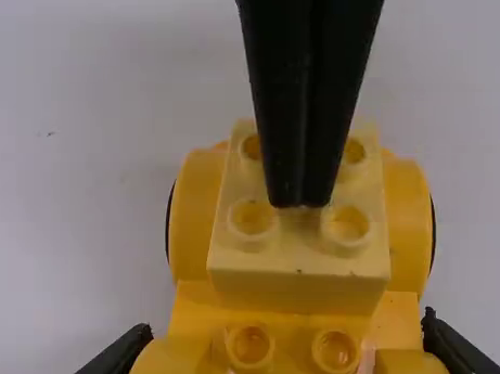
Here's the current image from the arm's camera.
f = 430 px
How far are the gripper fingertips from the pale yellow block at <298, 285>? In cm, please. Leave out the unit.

2.8

